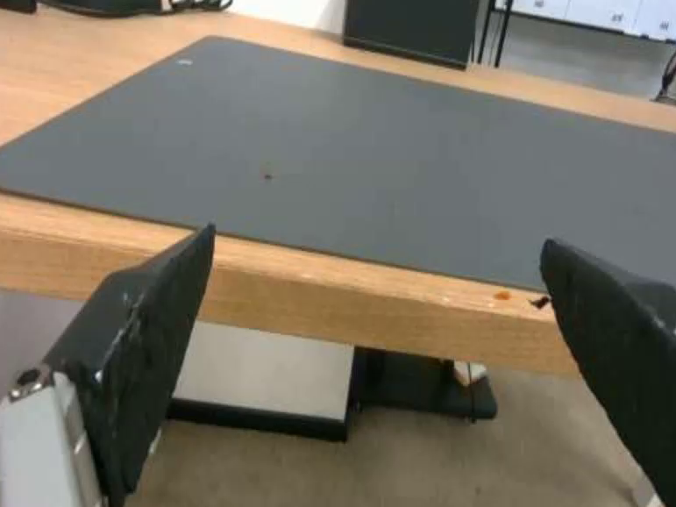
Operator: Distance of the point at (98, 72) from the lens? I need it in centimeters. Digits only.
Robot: 36.7
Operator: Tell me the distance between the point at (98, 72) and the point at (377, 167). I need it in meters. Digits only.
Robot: 0.251
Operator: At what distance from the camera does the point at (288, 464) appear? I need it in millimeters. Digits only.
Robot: 1081
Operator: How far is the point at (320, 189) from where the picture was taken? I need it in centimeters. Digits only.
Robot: 27.4
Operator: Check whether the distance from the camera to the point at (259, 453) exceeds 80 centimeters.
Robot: yep
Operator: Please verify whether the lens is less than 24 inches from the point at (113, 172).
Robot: yep
